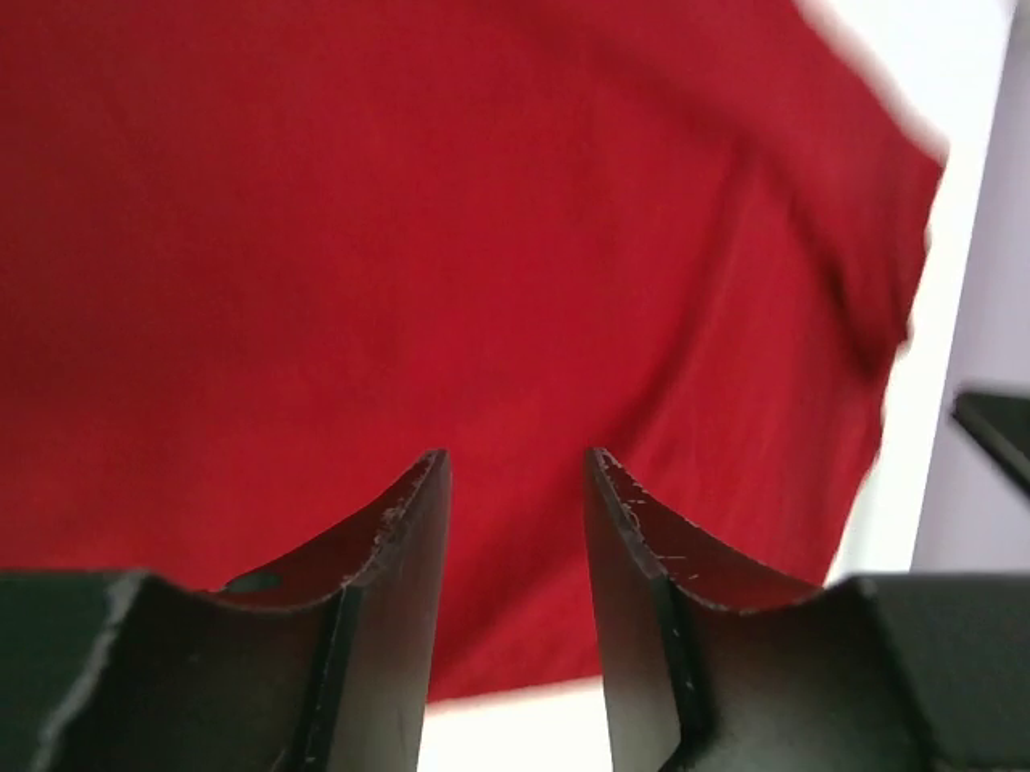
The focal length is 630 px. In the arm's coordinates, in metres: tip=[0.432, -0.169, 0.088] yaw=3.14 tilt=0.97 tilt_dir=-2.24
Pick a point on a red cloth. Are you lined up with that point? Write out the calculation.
Red cloth: pixel (324, 240)
Spot straight below the gripper: (366, 418)
Error right in the picture ≈ -0.011 m
Error up in the picture ≈ 0.056 m
Picture right, in the arm's axes = (cos(yaw), sin(yaw)) = (cos(3.14), sin(3.14)) = (-1.000, 0.002)
Picture up, in the arm's axes = (-sin(yaw), cos(yaw)) = (-0.002, -1.000)
Move = error right × picture right + error up × picture up = -0.011 × (-1.000, 0.002) + 0.056 × (-0.002, -1.000) = (0.011, -0.056) m
New position = tip + move = (0.432, -0.169) + (0.011, -0.056) = (0.443, -0.225) m
Length of the move = √(0.011² + (-0.056)²) = 0.057 m
Lined up (within 0.02 m)? 0.057 ≥ 0.02, so no
